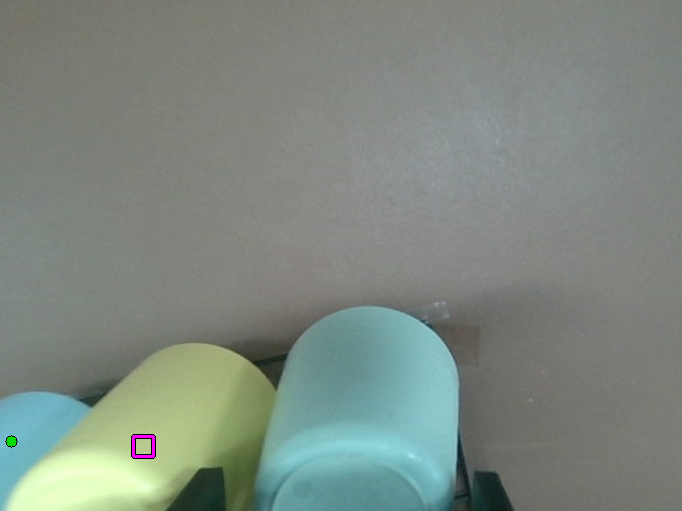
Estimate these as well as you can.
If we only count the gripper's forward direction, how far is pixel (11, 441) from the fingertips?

Counting only the direction the gripper points, pixel (11, 441) is ahead of the jaw tips by 1 inch.

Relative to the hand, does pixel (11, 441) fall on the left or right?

In the photo, pixel (11, 441) is found to the left of the gripper.

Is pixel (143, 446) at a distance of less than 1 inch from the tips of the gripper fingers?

Nope.

